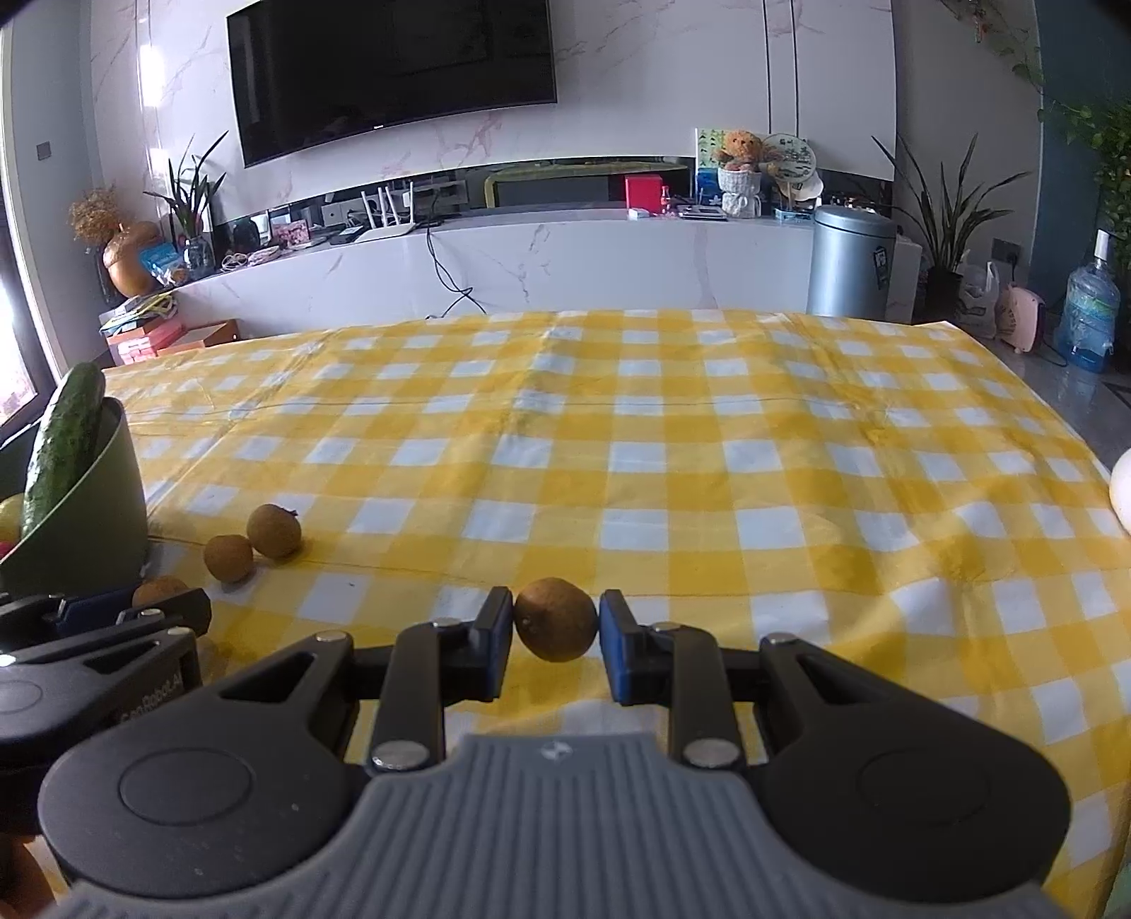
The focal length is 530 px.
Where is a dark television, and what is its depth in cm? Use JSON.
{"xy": [319, 71], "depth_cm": 132.7}
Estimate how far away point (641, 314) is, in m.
0.467
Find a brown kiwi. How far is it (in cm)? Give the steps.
Pixel: (555, 613)
Opposite edges: (555, 577), (555, 662)
Span in the image = 662 - 577 = 85 px
Physical span ≈ 2.2 cm
Depth = focal length * physical span / span in the image = 530 * 2.2 / 85 = 13.7 cm
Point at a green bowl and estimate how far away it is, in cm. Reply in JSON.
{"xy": [104, 505], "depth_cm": 17.9}
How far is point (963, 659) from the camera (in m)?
0.154
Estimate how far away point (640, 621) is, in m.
0.198
